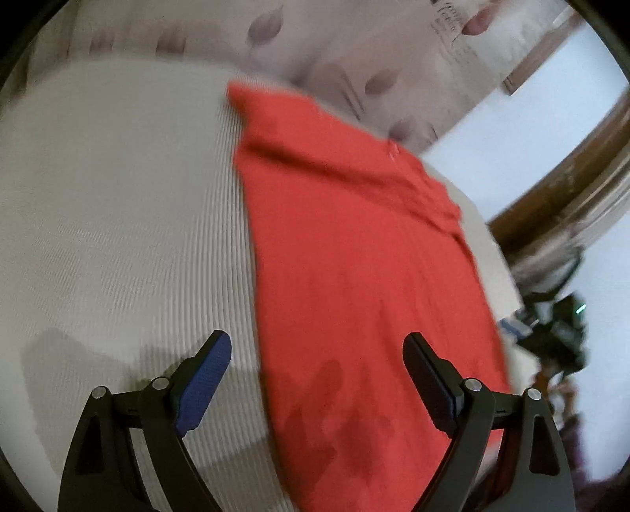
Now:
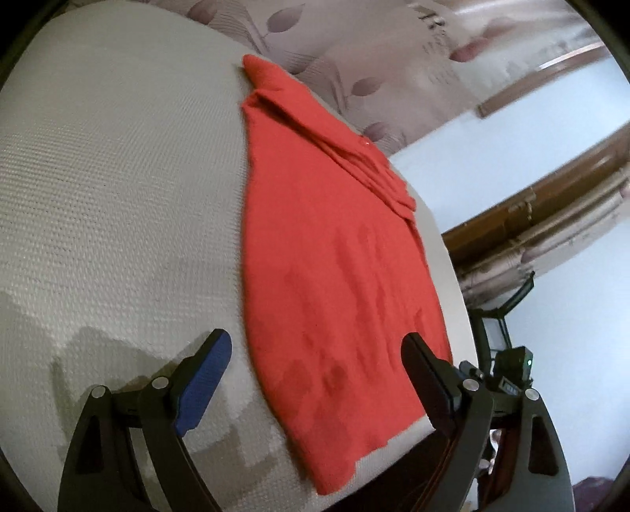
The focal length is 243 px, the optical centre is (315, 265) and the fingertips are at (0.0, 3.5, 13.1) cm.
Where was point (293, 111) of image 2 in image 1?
[300, 146]
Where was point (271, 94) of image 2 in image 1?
[267, 131]
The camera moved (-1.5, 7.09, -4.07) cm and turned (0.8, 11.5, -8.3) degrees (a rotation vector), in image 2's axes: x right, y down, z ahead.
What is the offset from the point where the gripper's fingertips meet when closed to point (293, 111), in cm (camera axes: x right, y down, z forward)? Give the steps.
In image 1: (300, 146)
Lens distortion: too large to triangulate
Estimated depth: about 25.6 cm
Right of the camera: about -2.7 cm
Down from the camera: about -19.0 cm
From the fingertips = (right, down, depth) - fingertips = (-2.7, -19.0, 25.6) - (0.0, 3.5, 13.1) = (-2.7, -22.5, 12.5) cm
Would closing now pinch that exact spot? no
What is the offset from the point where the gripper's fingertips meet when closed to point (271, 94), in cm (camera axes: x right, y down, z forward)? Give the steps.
In image 1: (267, 131)
Lens distortion: too large to triangulate
Estimated depth: about 23.0 cm
Right of the camera: about -5.2 cm
Down from the camera: about -20.1 cm
From the fingertips = (right, down, depth) - fingertips = (-5.2, -20.1, 23.0) - (0.0, 3.5, 13.1) = (-5.2, -23.6, 9.9) cm
Would closing now pinch that exact spot? no
